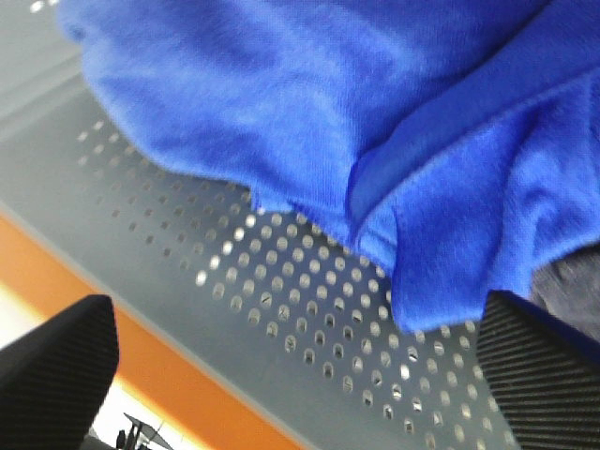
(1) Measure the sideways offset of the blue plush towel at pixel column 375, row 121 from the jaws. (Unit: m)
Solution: right 0.034
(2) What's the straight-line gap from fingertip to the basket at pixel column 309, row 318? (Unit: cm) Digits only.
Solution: 10.0
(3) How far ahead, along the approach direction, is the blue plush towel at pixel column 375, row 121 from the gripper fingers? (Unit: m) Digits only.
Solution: 0.092
